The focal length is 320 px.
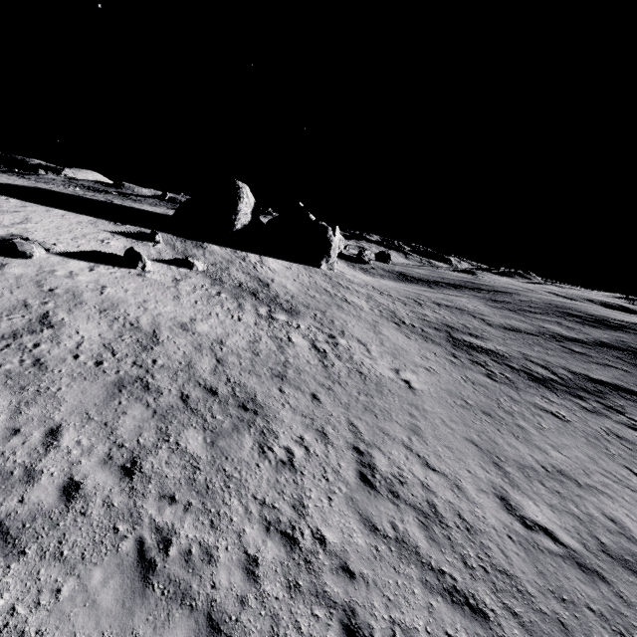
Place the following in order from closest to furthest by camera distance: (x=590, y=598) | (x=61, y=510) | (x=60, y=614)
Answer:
1. (x=60, y=614)
2. (x=61, y=510)
3. (x=590, y=598)

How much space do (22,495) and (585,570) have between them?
13.2 meters

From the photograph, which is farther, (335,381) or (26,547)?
(335,381)

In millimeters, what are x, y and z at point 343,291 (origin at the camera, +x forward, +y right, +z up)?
(34062, 2714, 2927)

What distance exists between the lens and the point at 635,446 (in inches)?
606

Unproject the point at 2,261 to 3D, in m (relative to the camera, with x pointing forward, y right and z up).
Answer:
(14.88, -14.76, 2.67)

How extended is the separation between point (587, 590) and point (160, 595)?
31.4ft

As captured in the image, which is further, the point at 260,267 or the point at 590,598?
the point at 260,267

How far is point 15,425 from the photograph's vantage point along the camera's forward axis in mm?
7684

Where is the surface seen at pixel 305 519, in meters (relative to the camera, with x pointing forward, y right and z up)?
(7.63, -0.32, -4.81)

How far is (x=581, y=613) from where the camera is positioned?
707 cm

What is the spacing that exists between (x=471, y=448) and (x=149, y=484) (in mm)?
11129

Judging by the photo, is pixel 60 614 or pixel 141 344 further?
pixel 141 344

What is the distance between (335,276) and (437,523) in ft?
112

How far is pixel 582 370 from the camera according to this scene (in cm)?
2528

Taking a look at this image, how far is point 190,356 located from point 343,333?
11.2 meters

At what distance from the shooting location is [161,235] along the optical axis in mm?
28828

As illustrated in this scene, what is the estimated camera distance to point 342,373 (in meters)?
16.0

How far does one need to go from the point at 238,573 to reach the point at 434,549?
470 centimetres

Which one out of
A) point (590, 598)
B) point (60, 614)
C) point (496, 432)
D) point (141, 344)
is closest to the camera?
point (60, 614)

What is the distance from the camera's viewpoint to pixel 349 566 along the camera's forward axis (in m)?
6.83

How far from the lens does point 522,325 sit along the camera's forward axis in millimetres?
37344

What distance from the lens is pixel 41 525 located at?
594 centimetres
